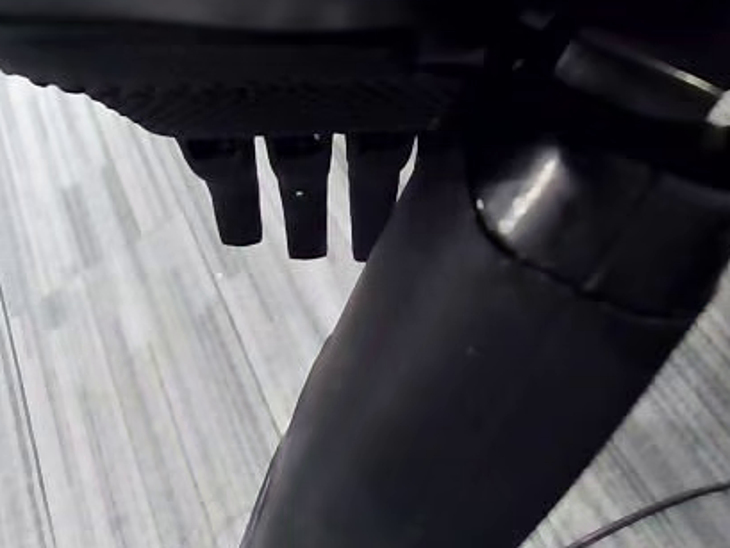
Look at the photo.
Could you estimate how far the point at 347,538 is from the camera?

9.1 centimetres.

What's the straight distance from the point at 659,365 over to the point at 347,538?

5.7 centimetres.

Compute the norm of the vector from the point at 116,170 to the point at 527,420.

93.9 centimetres.

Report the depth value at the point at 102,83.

6.4 centimetres.

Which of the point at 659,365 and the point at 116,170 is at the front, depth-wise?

The point at 659,365.

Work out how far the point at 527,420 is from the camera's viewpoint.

6.8 centimetres.

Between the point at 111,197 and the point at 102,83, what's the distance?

89.2 centimetres.

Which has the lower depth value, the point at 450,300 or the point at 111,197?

The point at 450,300.

